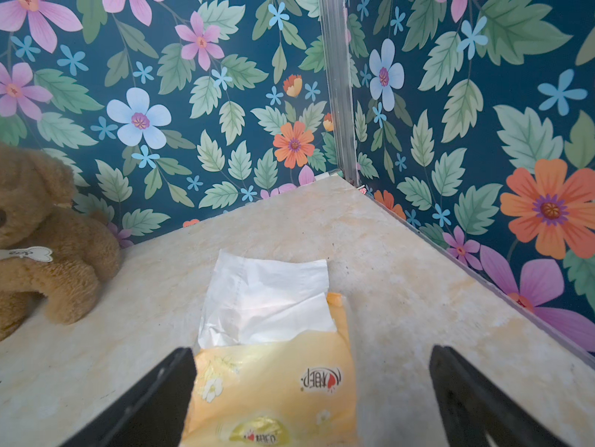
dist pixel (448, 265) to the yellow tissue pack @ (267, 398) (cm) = 24.8
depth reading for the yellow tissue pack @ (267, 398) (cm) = 15.4
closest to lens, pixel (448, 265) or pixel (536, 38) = pixel (536, 38)
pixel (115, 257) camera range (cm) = 40.3
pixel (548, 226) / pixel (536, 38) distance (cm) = 15.0
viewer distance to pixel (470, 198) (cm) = 29.7
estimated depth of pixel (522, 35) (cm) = 20.2
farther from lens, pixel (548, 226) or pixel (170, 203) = pixel (170, 203)
